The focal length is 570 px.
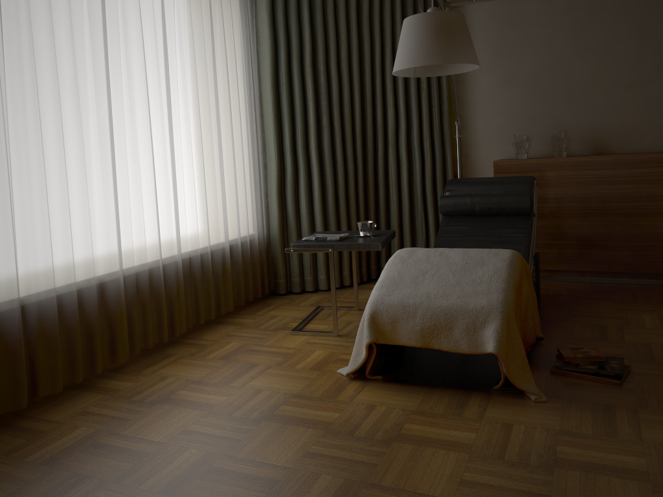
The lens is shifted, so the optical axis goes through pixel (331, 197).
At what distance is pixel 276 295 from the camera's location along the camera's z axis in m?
4.21

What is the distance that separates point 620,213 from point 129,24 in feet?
11.0

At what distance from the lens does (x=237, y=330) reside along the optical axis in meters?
3.39

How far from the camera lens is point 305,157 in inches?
164

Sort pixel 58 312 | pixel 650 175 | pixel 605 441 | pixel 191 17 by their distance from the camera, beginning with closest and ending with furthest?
pixel 605 441
pixel 58 312
pixel 191 17
pixel 650 175

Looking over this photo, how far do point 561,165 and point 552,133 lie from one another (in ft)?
1.66

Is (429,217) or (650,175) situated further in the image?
(429,217)

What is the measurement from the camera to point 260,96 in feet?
13.5

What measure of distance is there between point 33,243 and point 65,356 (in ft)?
1.79

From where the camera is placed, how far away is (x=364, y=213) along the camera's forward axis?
4.39m

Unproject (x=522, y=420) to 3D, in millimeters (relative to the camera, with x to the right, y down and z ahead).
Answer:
(697, 813, 2083)

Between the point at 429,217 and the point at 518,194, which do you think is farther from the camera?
the point at 429,217

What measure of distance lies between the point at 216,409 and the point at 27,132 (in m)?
1.39

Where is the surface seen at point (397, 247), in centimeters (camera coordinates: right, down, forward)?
(53, 40, 453)

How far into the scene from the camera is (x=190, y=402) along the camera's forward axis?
2403mm

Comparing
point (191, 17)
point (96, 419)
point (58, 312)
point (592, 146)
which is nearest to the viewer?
point (96, 419)

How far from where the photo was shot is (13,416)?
236cm

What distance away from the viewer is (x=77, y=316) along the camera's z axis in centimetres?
258

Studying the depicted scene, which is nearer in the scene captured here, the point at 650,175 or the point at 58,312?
the point at 58,312

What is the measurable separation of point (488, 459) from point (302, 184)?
8.53 ft

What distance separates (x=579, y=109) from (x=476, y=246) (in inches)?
67.2

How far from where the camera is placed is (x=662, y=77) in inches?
163

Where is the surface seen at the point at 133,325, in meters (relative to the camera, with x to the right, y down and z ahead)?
(-1.01, 0.66, 2.93)
